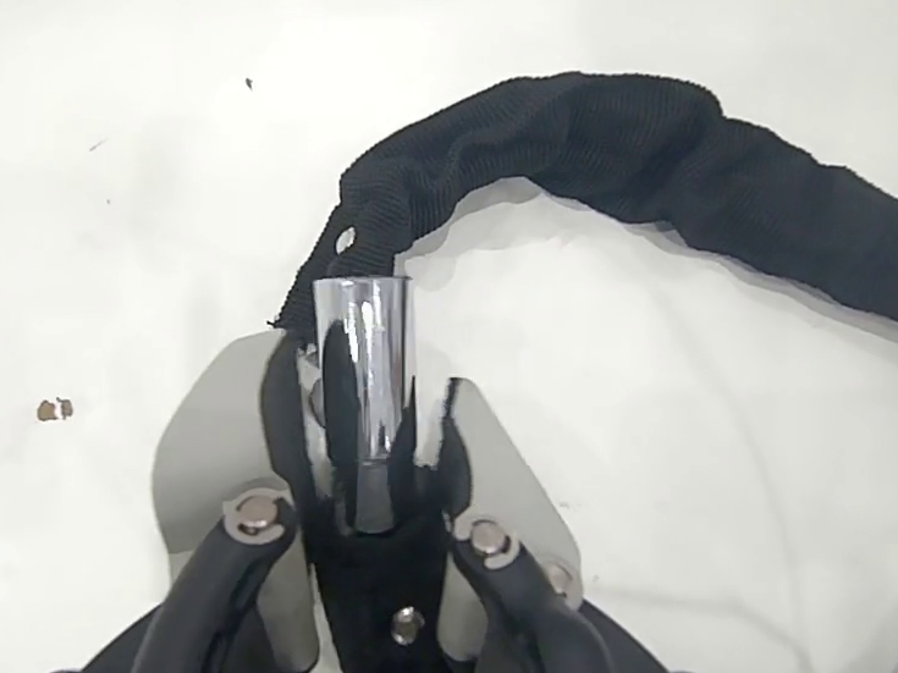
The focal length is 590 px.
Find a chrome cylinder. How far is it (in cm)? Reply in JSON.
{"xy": [363, 318], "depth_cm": 11.3}
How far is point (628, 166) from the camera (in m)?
0.140
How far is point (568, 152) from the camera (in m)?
0.141
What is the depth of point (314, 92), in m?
0.164
